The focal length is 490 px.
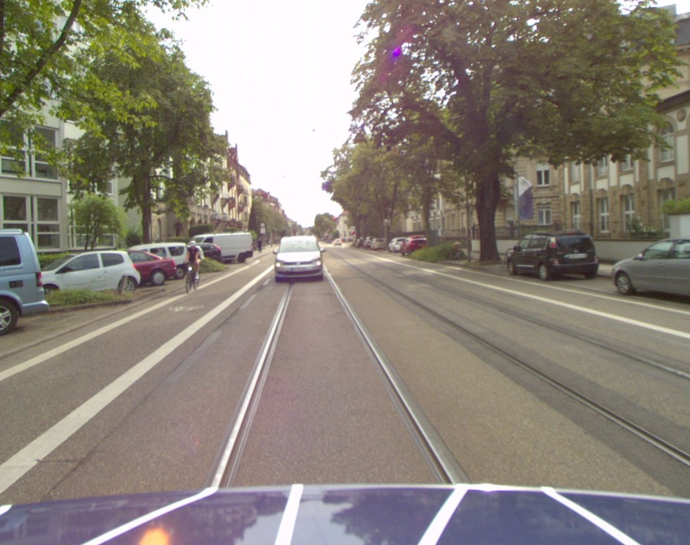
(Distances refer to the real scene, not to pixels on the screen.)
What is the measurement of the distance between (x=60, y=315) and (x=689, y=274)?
45.2 feet

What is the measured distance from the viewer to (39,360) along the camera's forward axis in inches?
283

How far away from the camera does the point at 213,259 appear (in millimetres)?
26935

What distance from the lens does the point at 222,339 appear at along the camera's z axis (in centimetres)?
836

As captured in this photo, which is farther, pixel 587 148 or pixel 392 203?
pixel 392 203

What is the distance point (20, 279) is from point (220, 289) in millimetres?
8647

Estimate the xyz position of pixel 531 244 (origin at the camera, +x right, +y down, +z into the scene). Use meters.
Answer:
(6.44, -1.06, 17.85)

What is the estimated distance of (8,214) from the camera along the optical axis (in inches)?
1019

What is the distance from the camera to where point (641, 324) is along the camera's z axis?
30.6 ft

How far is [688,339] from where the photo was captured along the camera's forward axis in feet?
26.2

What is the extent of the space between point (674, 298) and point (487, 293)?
4175mm

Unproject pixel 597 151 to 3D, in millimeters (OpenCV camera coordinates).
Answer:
(8688, -4294, 17748)

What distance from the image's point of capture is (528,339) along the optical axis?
26.3 ft

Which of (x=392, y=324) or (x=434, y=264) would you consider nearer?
(x=392, y=324)

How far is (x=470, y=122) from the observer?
22.8 metres

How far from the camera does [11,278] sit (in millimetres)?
8395

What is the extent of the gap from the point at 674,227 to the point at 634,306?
810 cm

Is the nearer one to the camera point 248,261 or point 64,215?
point 64,215

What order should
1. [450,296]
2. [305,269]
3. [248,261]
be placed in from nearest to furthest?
[450,296], [305,269], [248,261]

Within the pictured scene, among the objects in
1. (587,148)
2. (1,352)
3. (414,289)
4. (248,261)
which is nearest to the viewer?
(1,352)

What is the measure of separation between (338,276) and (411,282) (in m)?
3.99

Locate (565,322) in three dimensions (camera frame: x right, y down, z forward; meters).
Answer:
(3.93, 0.87, 9.40)

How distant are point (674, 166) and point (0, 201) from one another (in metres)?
36.5
